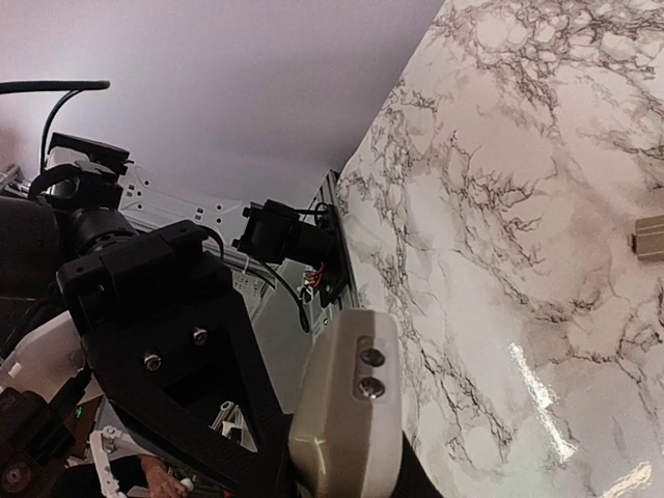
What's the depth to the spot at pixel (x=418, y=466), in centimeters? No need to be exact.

Around 6cm.

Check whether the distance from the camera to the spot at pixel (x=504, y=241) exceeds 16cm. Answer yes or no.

Yes.

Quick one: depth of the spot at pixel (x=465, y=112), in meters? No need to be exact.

Close to 0.35m.

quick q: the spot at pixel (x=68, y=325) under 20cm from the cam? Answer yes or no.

Yes.

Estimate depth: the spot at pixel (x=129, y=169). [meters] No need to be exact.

Estimated at 0.42m.

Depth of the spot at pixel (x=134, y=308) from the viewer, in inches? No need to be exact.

The spot at pixel (x=134, y=308) sits about 5in away.

